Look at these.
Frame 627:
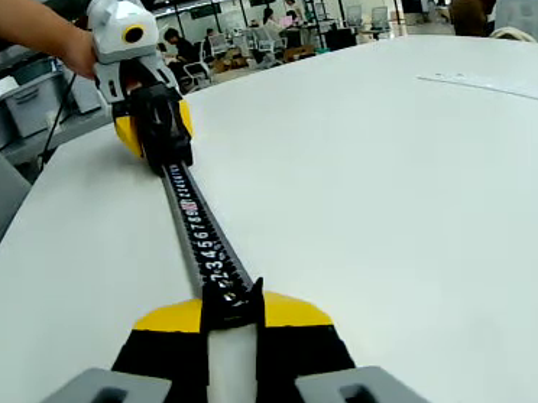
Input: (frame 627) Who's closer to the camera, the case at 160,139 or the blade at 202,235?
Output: The blade
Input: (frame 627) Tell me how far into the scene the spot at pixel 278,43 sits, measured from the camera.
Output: 483.3 cm
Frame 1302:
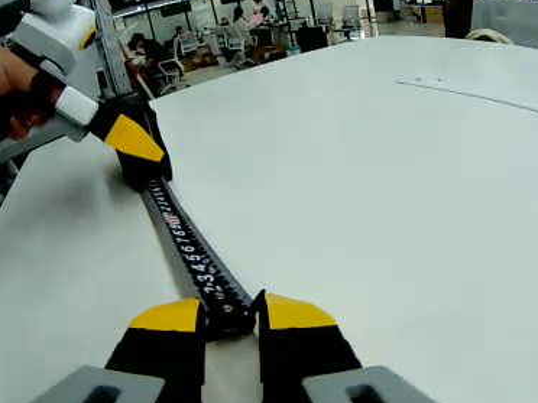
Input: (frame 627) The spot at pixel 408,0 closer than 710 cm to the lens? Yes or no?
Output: Yes
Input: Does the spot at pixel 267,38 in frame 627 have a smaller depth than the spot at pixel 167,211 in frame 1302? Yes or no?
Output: No
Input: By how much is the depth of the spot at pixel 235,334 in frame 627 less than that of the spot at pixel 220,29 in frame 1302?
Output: 470.9 cm
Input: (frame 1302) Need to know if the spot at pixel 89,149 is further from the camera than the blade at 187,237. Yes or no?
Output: Yes
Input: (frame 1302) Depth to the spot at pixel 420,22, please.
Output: 467.9 cm
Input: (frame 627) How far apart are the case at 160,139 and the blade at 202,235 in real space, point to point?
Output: 14.6 cm
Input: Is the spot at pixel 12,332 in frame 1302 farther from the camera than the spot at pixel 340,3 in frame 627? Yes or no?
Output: No
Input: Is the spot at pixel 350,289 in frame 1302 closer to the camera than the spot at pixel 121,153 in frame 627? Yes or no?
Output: Yes
